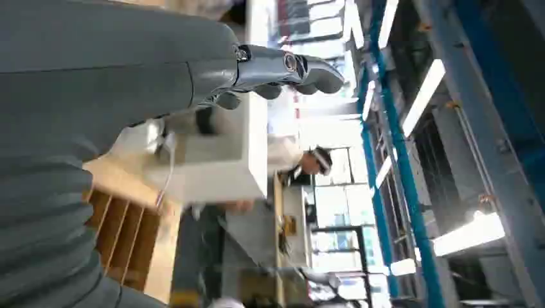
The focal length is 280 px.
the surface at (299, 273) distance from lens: 197.7 cm.
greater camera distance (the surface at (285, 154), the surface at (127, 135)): The surface at (285, 154).
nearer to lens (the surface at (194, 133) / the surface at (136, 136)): The surface at (136, 136).
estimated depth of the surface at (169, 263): 65.3 cm.
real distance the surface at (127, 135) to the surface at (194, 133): 23.5 cm.
